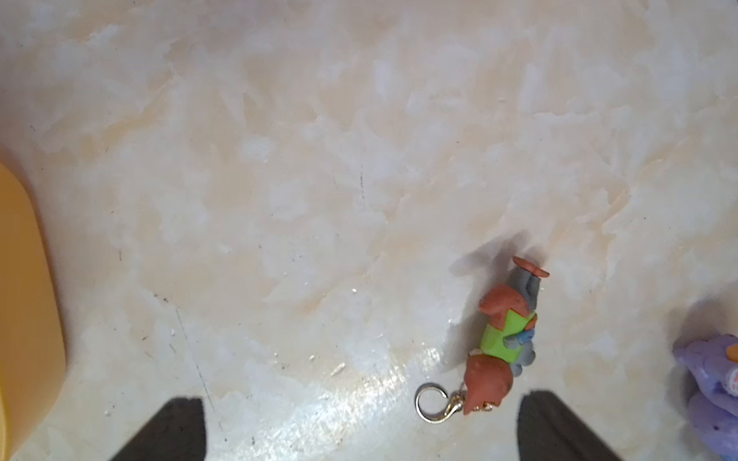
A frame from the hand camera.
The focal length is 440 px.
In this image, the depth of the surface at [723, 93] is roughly 26 centimeters.
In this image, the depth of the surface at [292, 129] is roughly 24 centimeters.
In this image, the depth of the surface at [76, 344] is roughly 24 centimeters.
